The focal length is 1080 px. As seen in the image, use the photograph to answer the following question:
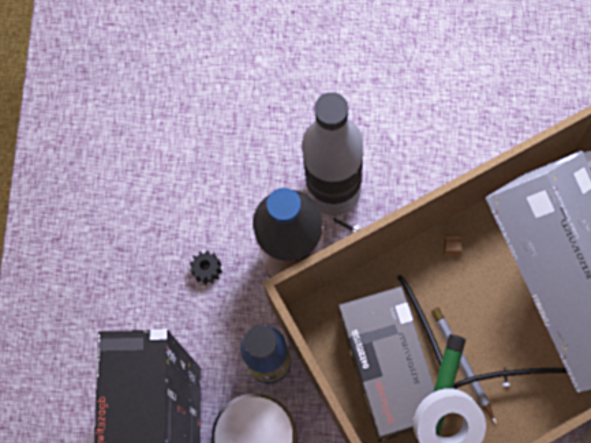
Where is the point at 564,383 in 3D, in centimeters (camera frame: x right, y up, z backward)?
(27.7, -16.7, -109.8)

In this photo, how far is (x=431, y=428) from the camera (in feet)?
3.258

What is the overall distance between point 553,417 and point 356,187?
31.0cm

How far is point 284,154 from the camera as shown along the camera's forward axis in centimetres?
118.5

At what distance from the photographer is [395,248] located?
45.14 inches

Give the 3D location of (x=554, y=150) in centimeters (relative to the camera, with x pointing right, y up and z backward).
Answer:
(27.2, 7.4, -112.1)

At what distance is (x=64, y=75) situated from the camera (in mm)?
1222

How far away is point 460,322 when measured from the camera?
112.1 centimetres

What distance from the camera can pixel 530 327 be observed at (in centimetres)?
111.6

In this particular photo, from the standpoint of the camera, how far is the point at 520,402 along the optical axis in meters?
1.095

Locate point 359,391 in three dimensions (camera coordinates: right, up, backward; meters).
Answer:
(0.066, -0.176, -1.106)

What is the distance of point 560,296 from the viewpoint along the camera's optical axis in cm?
95.8

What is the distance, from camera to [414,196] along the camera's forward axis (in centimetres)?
116.5

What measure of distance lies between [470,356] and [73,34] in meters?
0.571

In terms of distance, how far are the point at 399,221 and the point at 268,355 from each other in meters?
0.185
